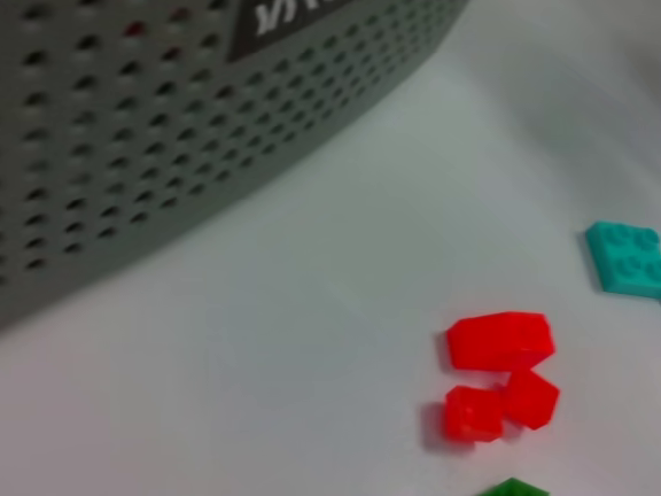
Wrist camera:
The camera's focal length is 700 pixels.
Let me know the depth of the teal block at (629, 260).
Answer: 30.2cm
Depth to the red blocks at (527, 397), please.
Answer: 24.6cm
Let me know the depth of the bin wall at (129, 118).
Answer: 15.3cm
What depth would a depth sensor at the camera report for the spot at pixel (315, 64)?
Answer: 20.2cm
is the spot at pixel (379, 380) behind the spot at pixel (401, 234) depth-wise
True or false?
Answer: False
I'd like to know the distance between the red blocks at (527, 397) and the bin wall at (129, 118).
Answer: 16.7cm
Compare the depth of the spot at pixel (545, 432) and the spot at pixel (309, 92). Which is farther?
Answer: The spot at pixel (545, 432)
